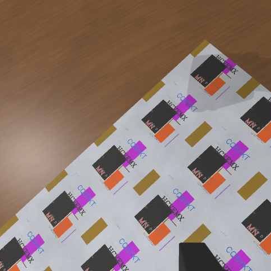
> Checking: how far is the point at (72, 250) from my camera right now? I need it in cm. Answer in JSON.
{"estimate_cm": 30.5}
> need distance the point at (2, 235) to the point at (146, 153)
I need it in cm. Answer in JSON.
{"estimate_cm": 15.8}
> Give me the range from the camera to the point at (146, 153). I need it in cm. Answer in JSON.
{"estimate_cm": 31.4}
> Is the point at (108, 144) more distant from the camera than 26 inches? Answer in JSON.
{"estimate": false}
